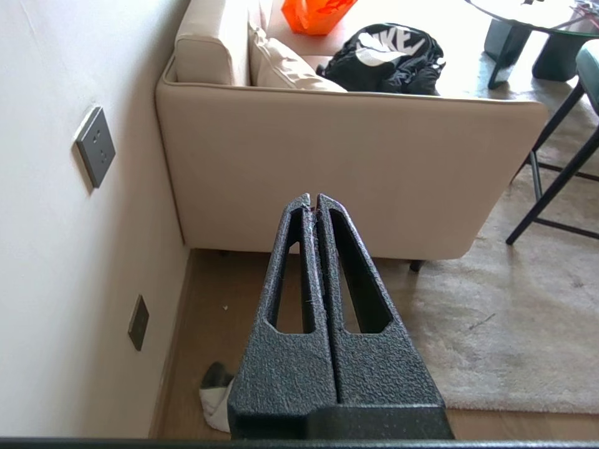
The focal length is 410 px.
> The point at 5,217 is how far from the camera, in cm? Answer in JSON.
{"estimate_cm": 37.9}
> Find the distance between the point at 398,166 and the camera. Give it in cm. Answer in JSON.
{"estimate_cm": 98.1}
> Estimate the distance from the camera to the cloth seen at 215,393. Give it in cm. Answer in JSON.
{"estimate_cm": 104.5}
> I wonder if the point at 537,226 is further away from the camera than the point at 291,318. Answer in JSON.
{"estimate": true}
